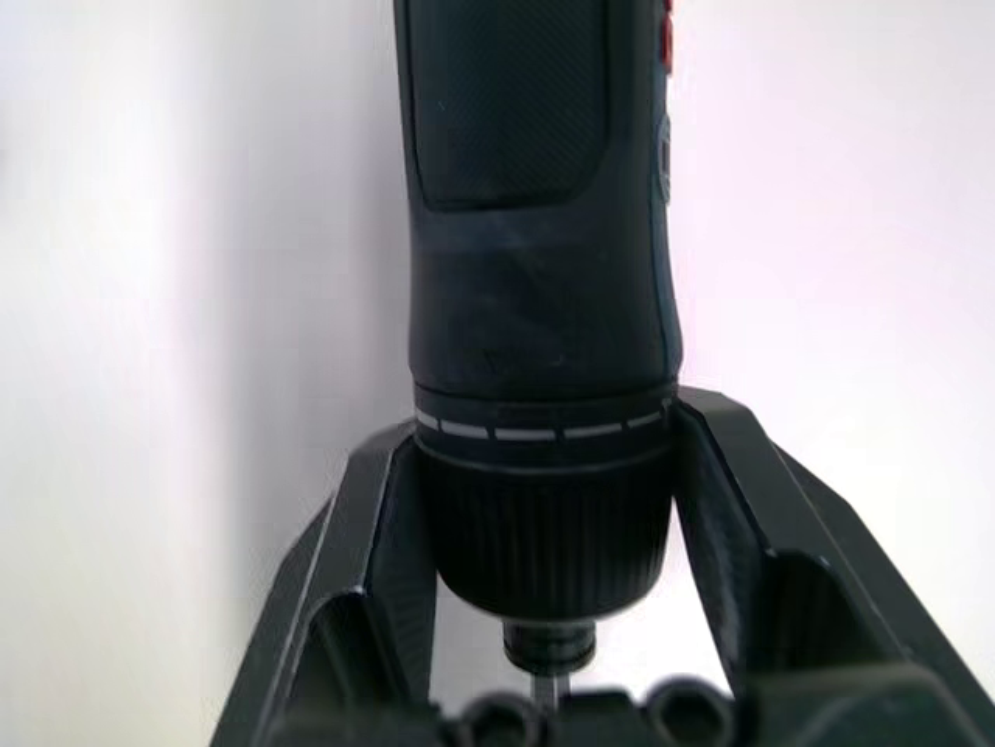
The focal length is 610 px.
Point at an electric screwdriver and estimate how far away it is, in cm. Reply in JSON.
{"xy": [544, 350], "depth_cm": 7.2}
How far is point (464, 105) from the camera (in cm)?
7.2
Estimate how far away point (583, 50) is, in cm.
6.8
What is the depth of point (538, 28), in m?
0.068
